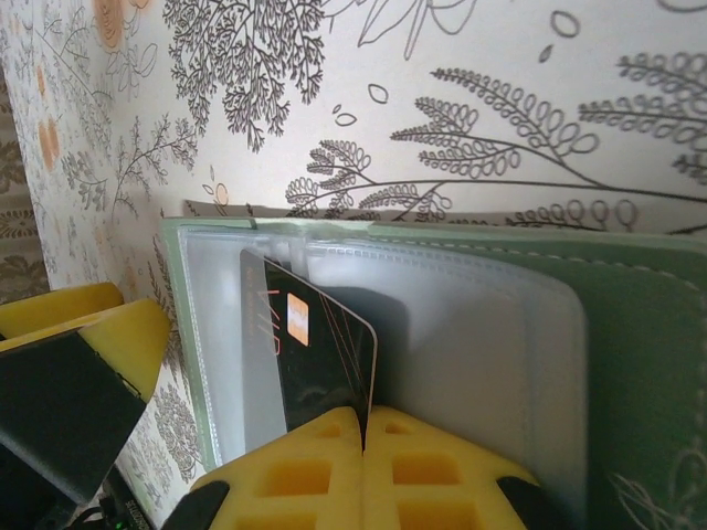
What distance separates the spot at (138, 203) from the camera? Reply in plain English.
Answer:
It's roughly 19.8 cm from the lens.
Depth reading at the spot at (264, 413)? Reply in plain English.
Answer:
Depth: 13.6 cm.
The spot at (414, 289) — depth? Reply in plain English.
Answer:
Somewhere near 8.3 cm.
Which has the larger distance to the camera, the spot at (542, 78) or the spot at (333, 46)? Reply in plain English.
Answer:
My answer is the spot at (333, 46).
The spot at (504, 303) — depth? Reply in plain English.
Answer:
Somewhere near 6.9 cm.
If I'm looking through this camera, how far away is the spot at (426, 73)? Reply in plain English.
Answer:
7.3 cm from the camera.
